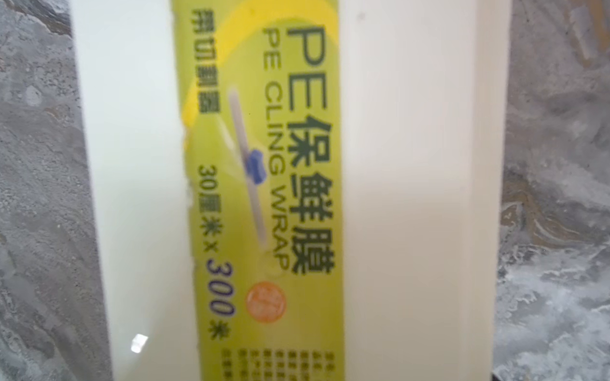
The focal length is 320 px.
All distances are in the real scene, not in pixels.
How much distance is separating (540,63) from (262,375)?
0.147 meters

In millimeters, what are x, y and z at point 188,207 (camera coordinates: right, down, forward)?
(-22, 3, 62)

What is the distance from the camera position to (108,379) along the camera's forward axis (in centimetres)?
19.2

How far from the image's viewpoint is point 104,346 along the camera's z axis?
0.623 ft

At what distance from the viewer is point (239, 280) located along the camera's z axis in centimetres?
6.2

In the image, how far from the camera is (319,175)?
0.193ft

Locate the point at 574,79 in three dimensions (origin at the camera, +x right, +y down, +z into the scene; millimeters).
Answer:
(107, -41, 126)

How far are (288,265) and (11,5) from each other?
0.722 feet

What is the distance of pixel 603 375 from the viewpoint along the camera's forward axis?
0.439 feet

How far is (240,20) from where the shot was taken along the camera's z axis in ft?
0.187

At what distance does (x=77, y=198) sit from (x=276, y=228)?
0.172 meters

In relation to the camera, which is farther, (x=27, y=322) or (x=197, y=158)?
(x=27, y=322)

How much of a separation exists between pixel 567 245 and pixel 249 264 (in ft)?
0.464

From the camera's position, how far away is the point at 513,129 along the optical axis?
132 mm

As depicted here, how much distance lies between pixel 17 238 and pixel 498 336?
264mm

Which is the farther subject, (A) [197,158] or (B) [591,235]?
(B) [591,235]

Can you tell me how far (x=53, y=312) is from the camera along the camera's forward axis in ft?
0.643

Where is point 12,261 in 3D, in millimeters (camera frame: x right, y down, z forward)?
(-173, 40, 199)

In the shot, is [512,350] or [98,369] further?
[98,369]

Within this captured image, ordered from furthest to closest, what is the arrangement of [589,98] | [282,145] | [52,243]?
[52,243], [589,98], [282,145]

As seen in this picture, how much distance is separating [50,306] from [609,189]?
0.290 meters

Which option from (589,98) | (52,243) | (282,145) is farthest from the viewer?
(52,243)

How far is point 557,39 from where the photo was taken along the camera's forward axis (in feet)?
0.414
